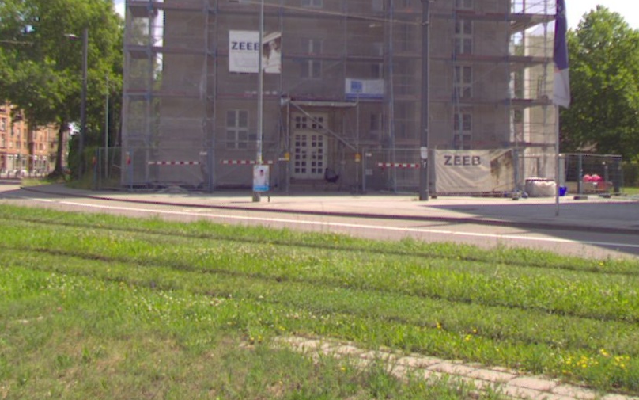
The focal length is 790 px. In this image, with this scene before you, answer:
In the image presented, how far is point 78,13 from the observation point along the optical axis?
59.2 metres

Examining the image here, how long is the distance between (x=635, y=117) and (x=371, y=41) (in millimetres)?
30438

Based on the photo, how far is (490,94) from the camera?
3869 centimetres

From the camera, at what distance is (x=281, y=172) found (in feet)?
126

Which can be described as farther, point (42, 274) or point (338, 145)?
point (338, 145)

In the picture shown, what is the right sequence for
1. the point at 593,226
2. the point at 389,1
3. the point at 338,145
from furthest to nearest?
1. the point at 338,145
2. the point at 389,1
3. the point at 593,226

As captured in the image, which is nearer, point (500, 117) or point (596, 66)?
point (500, 117)

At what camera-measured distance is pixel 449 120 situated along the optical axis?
126 ft

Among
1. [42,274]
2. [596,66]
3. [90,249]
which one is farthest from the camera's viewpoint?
[596,66]

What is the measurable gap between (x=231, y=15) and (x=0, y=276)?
2889 cm

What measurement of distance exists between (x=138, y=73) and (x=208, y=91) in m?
3.61

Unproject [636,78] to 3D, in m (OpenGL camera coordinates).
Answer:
(25.38, 9.54, -62.87)

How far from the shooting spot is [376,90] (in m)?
37.6

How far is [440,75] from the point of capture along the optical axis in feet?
125

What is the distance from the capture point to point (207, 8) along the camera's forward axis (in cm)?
3613

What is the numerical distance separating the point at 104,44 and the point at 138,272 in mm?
56199

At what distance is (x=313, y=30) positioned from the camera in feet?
127

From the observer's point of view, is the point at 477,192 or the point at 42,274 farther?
the point at 477,192

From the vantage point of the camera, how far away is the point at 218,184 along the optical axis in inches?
1497

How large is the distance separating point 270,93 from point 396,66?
21.1 feet

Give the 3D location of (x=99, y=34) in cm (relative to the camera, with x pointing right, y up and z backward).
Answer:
(-1774, 1298, -6276)

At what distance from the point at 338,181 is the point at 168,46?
10368 mm

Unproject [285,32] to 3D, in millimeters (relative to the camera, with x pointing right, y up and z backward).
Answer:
(-1708, 7989, -38349)
